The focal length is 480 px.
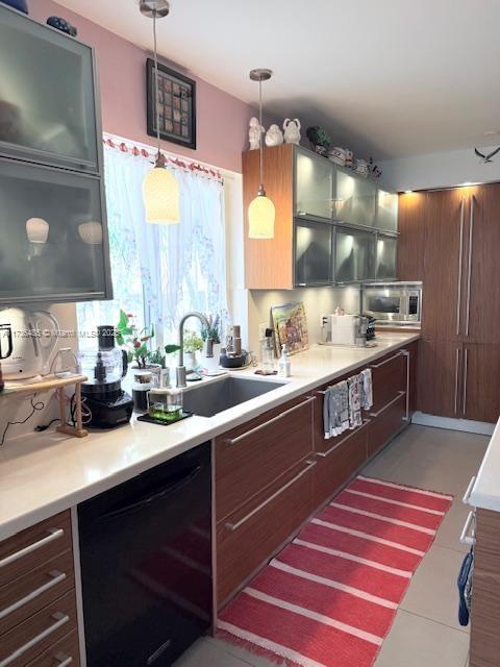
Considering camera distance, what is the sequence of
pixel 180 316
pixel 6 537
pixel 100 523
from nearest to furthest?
pixel 6 537 → pixel 100 523 → pixel 180 316

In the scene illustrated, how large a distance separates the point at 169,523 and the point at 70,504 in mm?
450

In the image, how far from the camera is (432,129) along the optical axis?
138 inches

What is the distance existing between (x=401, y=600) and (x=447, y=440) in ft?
7.39

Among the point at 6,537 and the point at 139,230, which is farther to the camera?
the point at 139,230

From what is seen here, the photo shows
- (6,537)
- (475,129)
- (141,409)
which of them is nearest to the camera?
(6,537)

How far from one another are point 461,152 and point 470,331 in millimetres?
1530

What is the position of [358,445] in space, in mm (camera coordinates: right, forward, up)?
(739, 3252, -761)

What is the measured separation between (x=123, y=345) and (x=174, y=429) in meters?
0.72

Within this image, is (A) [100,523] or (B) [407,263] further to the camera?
(B) [407,263]

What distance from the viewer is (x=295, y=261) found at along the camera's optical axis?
292 centimetres

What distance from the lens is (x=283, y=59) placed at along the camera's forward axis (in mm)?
2346

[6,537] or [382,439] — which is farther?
[382,439]

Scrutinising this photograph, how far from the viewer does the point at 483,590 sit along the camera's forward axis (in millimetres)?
1235

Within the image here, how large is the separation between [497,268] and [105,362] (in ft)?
11.4

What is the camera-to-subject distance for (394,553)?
2.43m

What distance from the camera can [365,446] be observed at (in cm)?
337

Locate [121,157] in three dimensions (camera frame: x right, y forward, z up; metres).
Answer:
(-0.61, 2.27, 0.83)

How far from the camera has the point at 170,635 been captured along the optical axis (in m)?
1.66

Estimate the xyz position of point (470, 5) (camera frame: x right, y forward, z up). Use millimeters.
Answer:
(870, 1892, 1294)

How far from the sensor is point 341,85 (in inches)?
105

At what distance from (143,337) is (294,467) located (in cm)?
101

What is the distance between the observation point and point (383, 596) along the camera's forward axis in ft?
6.93
